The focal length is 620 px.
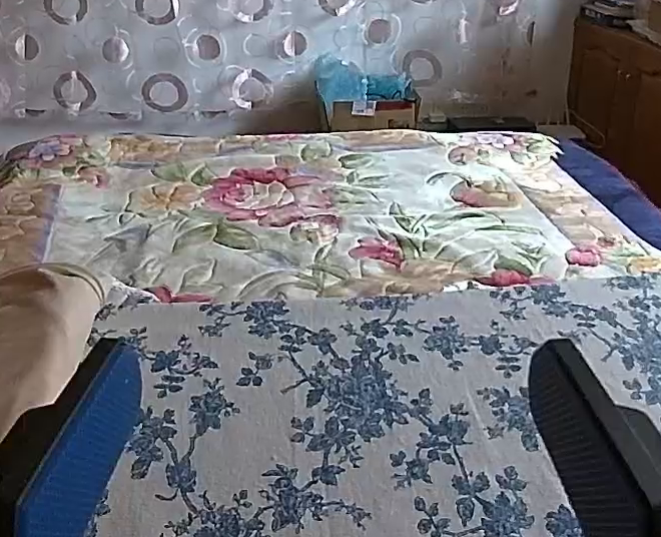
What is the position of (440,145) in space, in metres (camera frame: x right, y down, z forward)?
(0.259, -0.287, 1.428)

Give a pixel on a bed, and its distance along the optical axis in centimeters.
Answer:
[450,522], 29.1 centimeters

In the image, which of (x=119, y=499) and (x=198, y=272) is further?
(x=198, y=272)

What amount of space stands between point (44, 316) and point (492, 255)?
768mm

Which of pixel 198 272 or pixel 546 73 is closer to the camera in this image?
pixel 198 272

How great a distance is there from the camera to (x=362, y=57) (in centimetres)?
200.1

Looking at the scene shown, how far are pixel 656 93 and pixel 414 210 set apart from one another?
3.753 ft

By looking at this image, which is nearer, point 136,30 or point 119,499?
point 119,499

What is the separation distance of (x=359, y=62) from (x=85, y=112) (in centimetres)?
94.3

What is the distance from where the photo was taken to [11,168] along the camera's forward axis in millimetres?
1183

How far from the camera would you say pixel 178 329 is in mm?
418

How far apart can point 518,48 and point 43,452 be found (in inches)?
89.11

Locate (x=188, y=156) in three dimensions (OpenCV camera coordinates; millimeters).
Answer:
(-308, -238, 1306)

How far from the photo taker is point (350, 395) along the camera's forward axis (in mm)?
370

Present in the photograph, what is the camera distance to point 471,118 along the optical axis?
210.0cm

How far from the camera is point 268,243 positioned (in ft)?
3.241

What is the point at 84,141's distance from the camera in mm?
1330

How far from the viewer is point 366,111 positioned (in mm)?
1860
